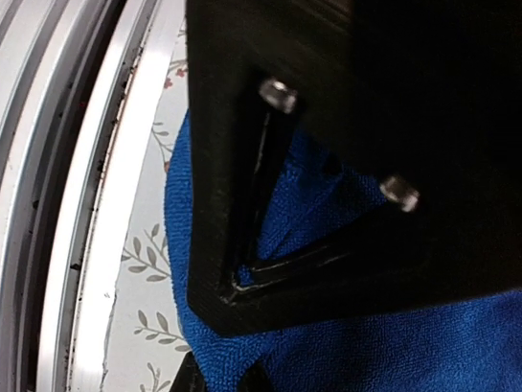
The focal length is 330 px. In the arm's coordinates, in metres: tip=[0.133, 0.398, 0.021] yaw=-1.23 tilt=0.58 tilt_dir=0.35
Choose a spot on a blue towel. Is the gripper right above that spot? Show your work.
Blue towel: at (440, 366)
Going straight down, the gripper lands at: (221, 363)
Gap right in the picture: about 0.086 m
Gap up in the picture: about -0.017 m
Picture right, in the arm's axes = (cos(yaw), sin(yaw)) = (cos(-1.23), sin(-1.23)) = (0.334, -0.942)
Picture up, in the arm's axes = (-sin(yaw), cos(yaw)) = (0.942, 0.334)
Move = gap right * picture right + gap up * picture up = 0.086 * (0.334, -0.942) + (-0.017) * (0.942, 0.334) = (0.013, -0.087) m
Target = tip + move = (0.133, 0.398) + (0.013, -0.087) = (0.146, 0.311) m
Length of the move = sqrt(0.013^2 + (-0.087)^2) = 0.088 m
Lined up (within 0.02 m)? 0.088 >= 0.02, so no
